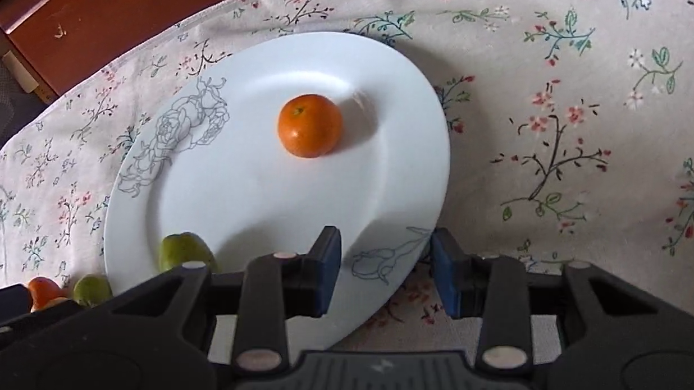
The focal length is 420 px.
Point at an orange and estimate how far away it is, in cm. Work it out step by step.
Pixel: (310, 122)
Opposite edges: (277, 126), (342, 126)
Apparent size = 342 - 277 = 65 px
Physical size ≈ 3.3 cm
Distance from the camera = focal length * physical size / apparent size = 420 * 3.3 / 65 = 21.3 cm
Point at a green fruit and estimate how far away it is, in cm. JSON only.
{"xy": [179, 248], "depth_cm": 16.3}
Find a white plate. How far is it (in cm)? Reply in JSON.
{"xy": [210, 170], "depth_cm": 23.0}
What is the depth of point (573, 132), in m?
0.190
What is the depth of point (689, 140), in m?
0.149
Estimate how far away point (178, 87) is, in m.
0.296
